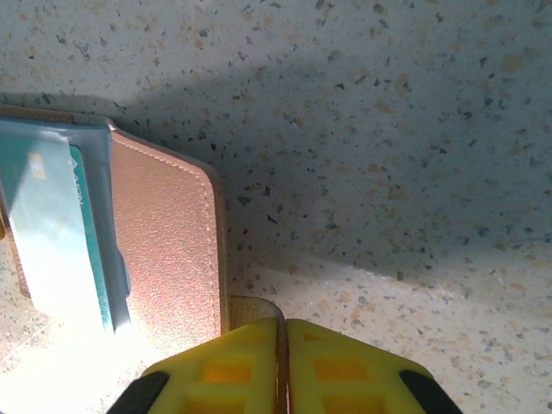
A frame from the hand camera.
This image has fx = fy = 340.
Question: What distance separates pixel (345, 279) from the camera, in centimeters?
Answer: Roughly 11.4 cm

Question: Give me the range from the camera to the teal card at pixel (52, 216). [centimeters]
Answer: Roughly 13.9 cm

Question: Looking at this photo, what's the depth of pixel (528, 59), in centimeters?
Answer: Roughly 7.6 cm

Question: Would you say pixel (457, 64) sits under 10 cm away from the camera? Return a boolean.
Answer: True

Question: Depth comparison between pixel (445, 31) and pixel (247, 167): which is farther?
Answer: Pixel (247, 167)

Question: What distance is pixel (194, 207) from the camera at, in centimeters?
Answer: Roughly 9.8 cm

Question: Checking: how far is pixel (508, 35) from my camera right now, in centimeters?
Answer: Roughly 7.6 cm

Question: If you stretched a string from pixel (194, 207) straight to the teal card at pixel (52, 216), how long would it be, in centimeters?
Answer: Roughly 8.1 cm

